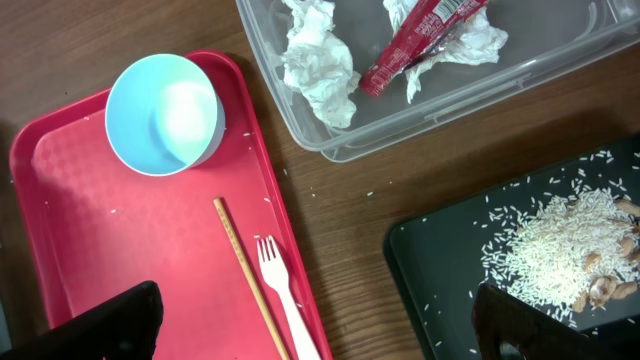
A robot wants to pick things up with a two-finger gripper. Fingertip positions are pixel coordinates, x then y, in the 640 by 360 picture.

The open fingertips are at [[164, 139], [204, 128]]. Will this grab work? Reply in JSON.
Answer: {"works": false, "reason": "misses"}

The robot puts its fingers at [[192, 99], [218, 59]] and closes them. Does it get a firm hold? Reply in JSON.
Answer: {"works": true}

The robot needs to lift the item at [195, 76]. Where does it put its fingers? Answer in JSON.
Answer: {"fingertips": [[189, 117], [231, 89]]}

